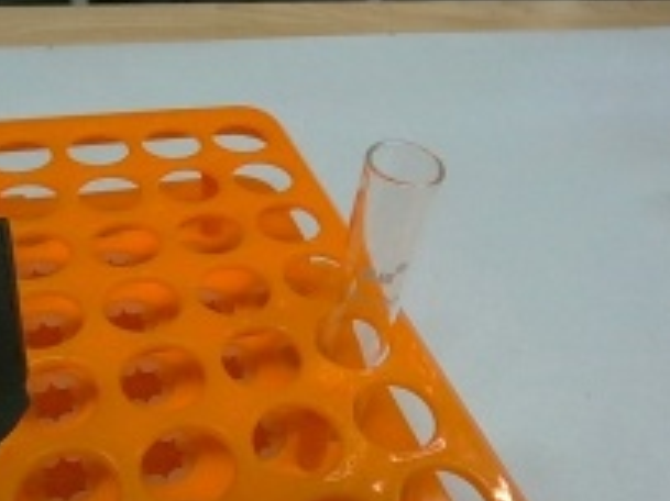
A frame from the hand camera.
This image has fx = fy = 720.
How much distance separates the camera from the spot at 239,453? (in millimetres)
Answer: The spot at 239,453 sits about 142 mm away.
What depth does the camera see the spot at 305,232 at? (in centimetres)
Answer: 22.0 cm from the camera.
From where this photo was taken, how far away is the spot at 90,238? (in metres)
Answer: About 0.183 m from the camera.
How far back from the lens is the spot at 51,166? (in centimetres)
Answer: I'd estimate 20.3 cm.
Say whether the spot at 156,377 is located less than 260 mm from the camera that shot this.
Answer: yes
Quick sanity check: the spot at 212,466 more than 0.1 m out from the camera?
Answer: yes
